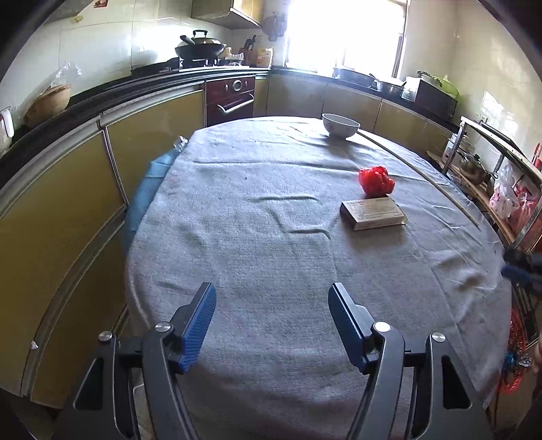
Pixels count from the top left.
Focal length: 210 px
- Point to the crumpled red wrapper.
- (376, 181)
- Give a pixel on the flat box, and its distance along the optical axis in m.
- (373, 213), 0.274 m
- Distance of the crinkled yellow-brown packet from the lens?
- Can't see any crinkled yellow-brown packet.
